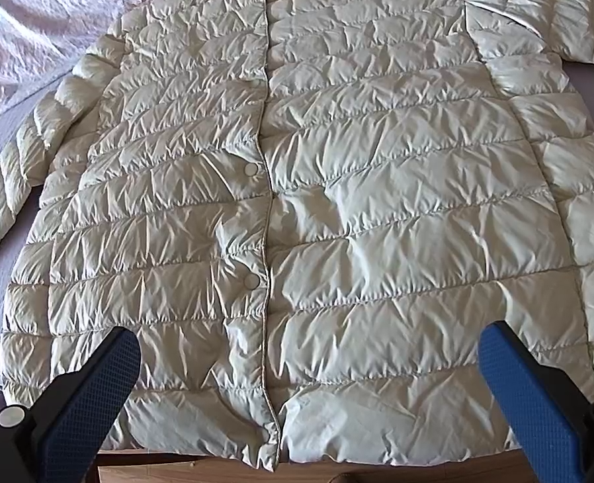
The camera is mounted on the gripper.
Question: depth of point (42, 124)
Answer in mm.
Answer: 444 mm

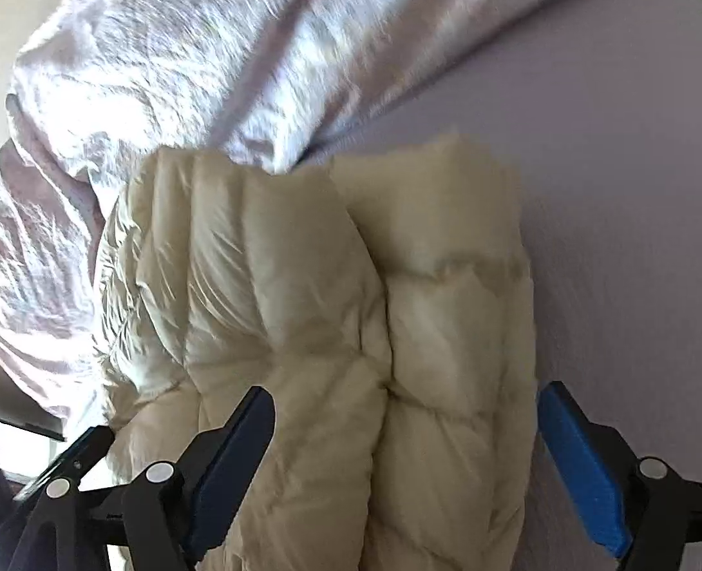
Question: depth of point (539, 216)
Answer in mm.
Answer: 180 mm

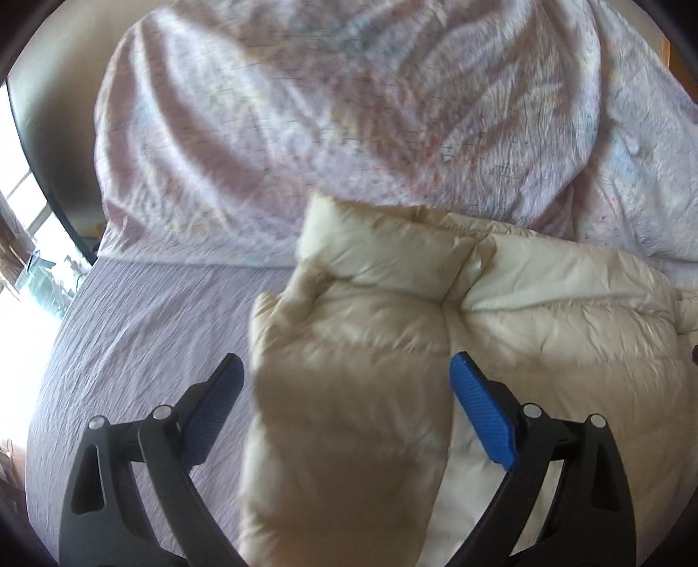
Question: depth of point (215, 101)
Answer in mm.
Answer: 184 mm

